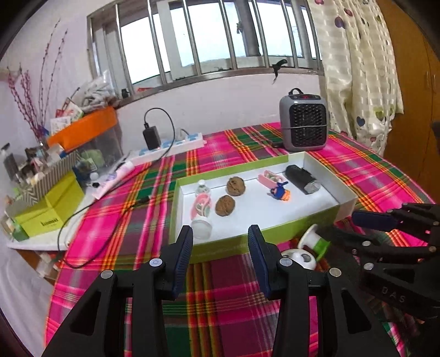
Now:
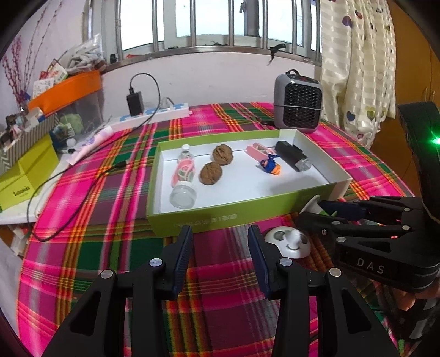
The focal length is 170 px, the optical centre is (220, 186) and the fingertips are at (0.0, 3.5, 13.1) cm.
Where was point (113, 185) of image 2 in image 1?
[138, 219]
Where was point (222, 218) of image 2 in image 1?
[236, 246]
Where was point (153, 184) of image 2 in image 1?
[174, 216]
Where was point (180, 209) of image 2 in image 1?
[199, 239]
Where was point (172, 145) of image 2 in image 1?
[189, 180]
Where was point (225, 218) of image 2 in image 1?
[239, 246]
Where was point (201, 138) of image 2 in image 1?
[216, 171]
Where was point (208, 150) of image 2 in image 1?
[222, 182]
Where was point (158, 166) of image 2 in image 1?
[178, 200]
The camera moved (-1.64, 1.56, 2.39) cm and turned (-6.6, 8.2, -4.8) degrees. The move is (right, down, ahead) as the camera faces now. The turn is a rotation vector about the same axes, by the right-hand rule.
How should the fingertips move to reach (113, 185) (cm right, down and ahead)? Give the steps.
Same point in image 1: (138, 219)
Lens distortion: too large to triangulate
Depth ~ 22.3 cm
Right of the camera ~ -16.4 cm
Down from the camera ~ -0.2 cm
Offset = (right, down, depth) - fingertips = (-16.4, -0.2, 22.3) - (0.0, 3.5, 13.1) = (-16.4, -3.7, 9.2) cm
Between the fingers? no
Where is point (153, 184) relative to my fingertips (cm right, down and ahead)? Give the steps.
Same point in image 1: (174, 216)
Lens distortion: too large to triangulate
Depth ~ 17.5 cm
Right of the camera ~ -7.3 cm
Down from the camera ~ -0.3 cm
Offset = (right, down, depth) - fingertips = (-7.3, -0.3, 17.5) - (0.0, 3.5, 13.1) = (-7.3, -3.8, 4.4) cm
Between the fingers? no
